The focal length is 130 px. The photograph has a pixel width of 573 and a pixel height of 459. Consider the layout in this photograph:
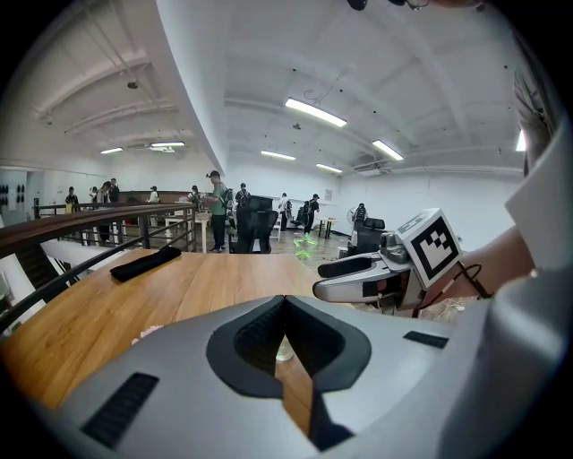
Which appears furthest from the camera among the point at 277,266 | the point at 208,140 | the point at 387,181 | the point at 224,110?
the point at 387,181

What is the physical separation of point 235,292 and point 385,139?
16.068 feet

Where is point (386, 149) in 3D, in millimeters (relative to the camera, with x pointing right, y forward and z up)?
(2380, 2465, 1905)

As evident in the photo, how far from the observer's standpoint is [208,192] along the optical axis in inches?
182.95

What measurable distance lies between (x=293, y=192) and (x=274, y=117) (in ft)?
9.81

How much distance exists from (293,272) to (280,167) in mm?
5312

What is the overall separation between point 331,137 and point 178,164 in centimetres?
547.1

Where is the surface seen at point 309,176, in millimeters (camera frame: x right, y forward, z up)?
(1034, 5551, 2326)

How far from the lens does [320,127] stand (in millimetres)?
3003

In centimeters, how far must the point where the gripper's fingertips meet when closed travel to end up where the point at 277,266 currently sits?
58.4

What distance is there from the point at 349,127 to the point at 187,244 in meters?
4.54

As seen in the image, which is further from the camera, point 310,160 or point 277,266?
point 310,160

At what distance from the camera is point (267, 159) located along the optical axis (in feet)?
16.36

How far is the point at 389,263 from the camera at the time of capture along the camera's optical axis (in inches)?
5.76

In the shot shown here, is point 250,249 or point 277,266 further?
point 250,249

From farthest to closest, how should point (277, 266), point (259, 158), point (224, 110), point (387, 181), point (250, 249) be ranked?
point (259, 158) > point (387, 181) > point (224, 110) > point (250, 249) > point (277, 266)

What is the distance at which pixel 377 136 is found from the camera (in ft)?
9.70

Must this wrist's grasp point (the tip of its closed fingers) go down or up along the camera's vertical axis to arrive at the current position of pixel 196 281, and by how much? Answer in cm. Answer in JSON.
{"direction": "down", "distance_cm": 14.5}

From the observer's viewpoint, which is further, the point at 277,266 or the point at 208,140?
the point at 208,140

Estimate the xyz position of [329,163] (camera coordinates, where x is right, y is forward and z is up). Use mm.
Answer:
(1830, 5185, 2785)

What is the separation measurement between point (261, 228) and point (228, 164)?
14.282 feet

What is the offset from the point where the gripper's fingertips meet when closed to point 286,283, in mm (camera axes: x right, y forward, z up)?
(-5, 422, -168)

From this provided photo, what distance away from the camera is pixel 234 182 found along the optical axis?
4841mm

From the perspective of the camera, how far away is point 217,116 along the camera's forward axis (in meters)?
2.03

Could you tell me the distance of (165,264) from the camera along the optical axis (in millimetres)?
508

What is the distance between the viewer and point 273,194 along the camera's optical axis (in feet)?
17.45

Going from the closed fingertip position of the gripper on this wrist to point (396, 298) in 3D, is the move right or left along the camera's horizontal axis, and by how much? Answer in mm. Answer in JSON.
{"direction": "right", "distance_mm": 144}
